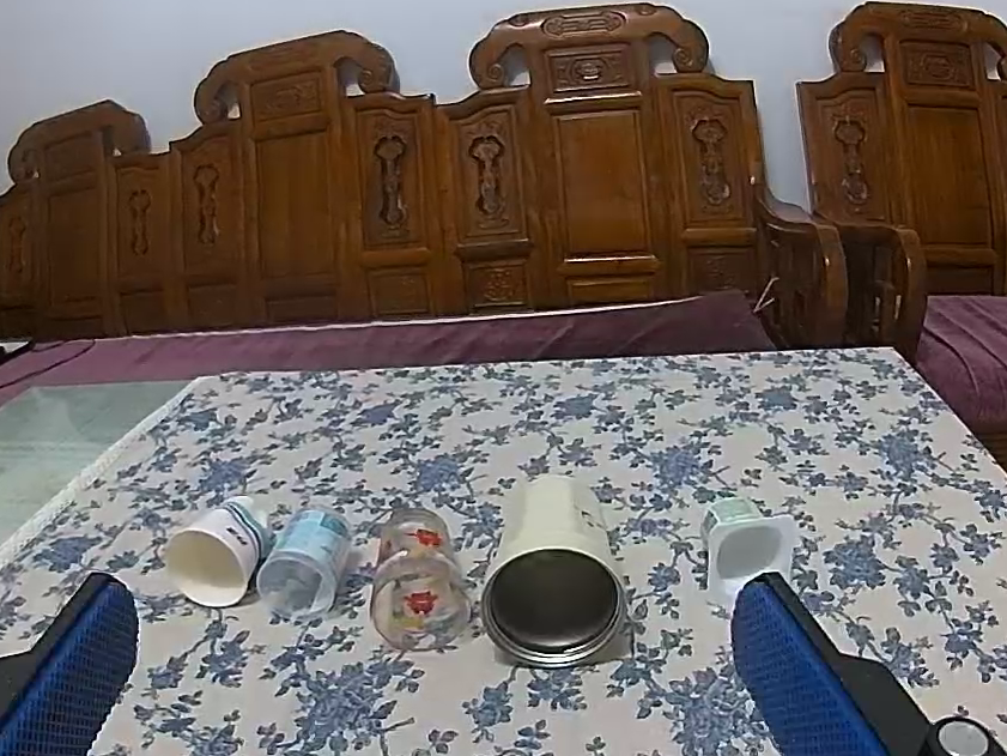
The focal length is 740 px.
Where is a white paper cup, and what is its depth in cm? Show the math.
Location: (214, 556)
Edges: (199, 515), (246, 590)
Size in pixels = sqrt((246 - 199)^2 + (590 - 515)^2) = 89 px
Actual size ≈ 6.8 cm
Distance from the camera = focal length * actual size / size in pixels = 740 * 6.8 / 89 = 56.5 cm
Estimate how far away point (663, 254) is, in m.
1.486
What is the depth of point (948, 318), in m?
1.135
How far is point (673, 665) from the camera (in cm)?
42.9
